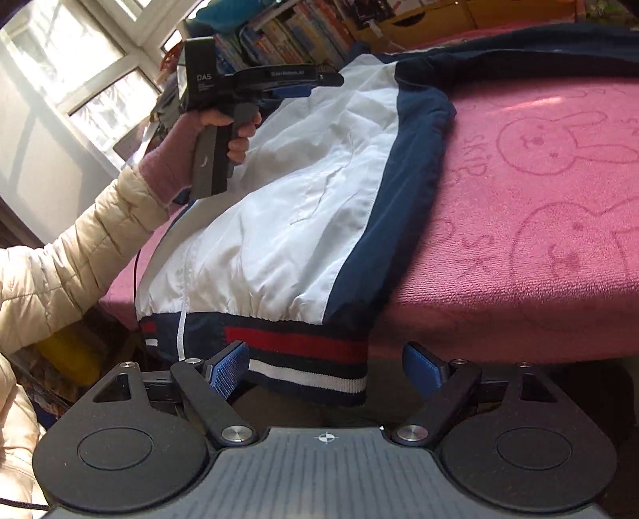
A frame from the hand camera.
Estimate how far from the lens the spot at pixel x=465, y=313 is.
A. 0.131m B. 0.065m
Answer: A
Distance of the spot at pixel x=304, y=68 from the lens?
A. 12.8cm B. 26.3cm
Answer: B
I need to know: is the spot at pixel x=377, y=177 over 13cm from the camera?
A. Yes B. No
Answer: A
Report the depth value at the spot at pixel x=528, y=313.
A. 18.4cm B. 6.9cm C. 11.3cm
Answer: C
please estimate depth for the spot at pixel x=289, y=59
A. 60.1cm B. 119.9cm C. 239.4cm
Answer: A
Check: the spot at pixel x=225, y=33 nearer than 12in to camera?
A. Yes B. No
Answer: B
